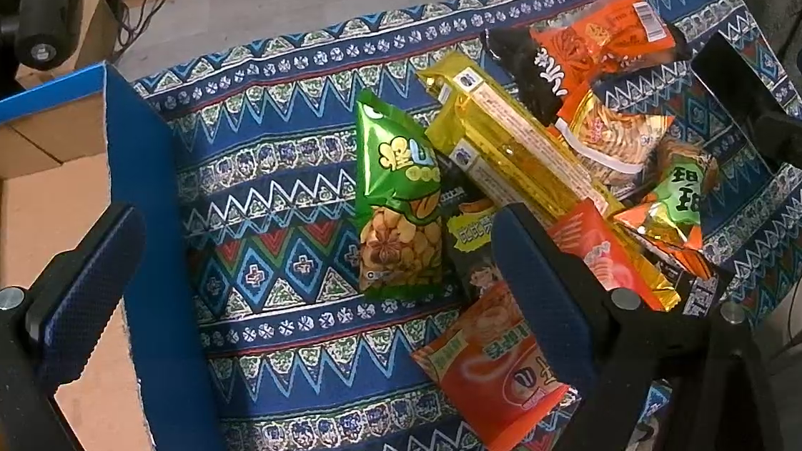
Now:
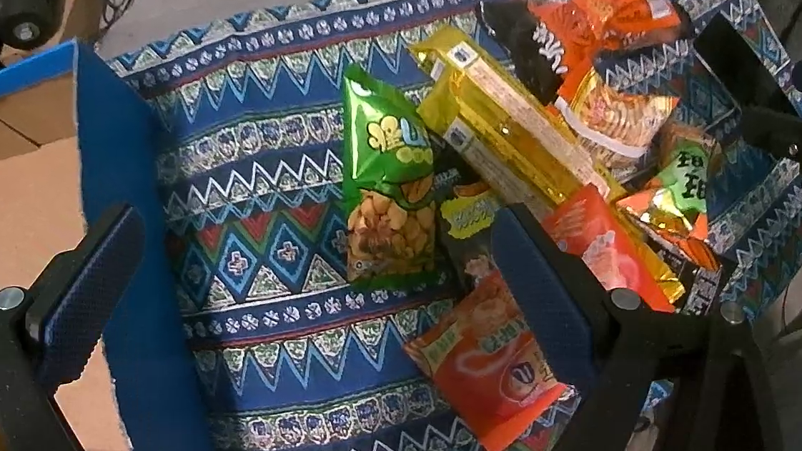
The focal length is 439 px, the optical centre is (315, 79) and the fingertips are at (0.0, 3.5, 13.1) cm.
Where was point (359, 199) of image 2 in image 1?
[371, 215]
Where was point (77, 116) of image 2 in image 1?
[107, 136]
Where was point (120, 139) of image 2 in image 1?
[145, 158]
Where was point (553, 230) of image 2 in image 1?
[552, 242]
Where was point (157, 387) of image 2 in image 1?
[173, 392]
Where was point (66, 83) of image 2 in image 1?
[95, 104]
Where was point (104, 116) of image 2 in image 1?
[130, 137]
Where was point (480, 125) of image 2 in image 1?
[484, 146]
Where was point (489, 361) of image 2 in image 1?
[492, 367]
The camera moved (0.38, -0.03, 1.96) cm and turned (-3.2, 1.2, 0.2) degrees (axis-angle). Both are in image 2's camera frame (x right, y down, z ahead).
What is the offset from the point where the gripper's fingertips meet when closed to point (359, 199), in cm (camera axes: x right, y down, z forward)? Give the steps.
Same point in image 1: (371, 215)
Lens distortion: too large to triangulate
Depth by eye ≈ 24.5 cm
Right of the camera ≈ 2.6 cm
Down from the camera ≈ 6.9 cm
Offset = (right, down, depth) − fingertips = (2.6, 6.9, 24.5) − (0.0, 3.5, 13.1) = (2.6, 3.4, 11.4) cm
Between the fingers? no
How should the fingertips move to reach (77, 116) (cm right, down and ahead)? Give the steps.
Same point in image 1: (107, 136)
Lens distortion: too large to triangulate
Depth by eye ≈ 21.9 cm
Right of the camera ≈ -13.3 cm
Down from the camera ≈ 2.0 cm
Offset = (right, down, depth) − fingertips = (-13.3, 2.0, 21.9) − (0.0, 3.5, 13.1) = (-13.3, -1.5, 8.8) cm
Between the fingers? no
